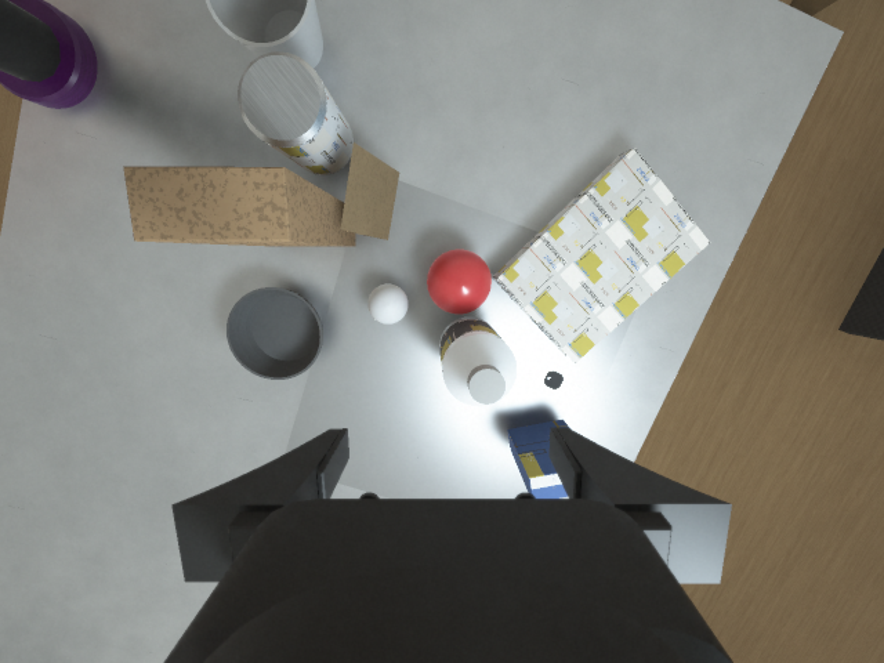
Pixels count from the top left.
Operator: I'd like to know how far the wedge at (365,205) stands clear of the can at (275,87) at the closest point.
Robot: 2 centimetres
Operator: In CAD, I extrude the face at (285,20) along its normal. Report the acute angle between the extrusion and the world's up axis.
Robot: 1 degree
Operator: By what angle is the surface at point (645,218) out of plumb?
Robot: 90 degrees
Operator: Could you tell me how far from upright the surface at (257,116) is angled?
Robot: 89 degrees
